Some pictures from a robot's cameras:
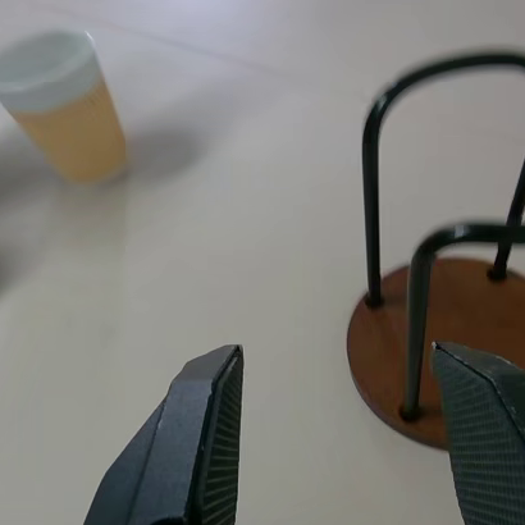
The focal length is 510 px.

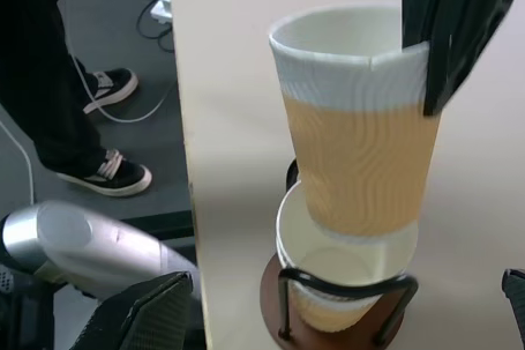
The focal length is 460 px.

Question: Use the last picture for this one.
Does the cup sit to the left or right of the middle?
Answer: right

